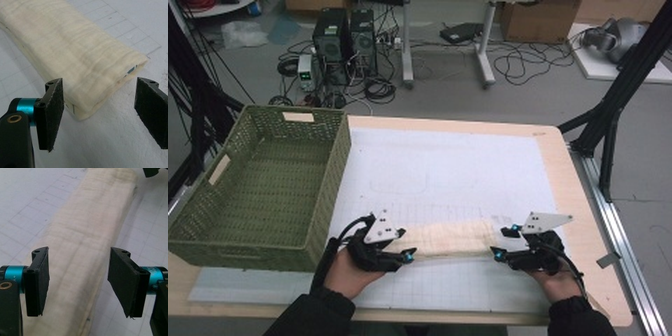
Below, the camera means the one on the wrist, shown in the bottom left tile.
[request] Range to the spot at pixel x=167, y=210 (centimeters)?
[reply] The depth is 23.3 cm.
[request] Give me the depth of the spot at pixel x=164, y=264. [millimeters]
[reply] I'd say 179 mm.
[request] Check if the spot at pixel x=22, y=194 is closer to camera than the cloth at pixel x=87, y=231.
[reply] No.
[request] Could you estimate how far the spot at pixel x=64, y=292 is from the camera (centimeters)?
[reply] Roughly 13.2 cm.
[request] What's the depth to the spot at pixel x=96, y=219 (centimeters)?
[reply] Its depth is about 17.9 cm.
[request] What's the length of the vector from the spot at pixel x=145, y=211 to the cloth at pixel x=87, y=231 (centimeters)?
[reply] Straight line: 11.0 cm.
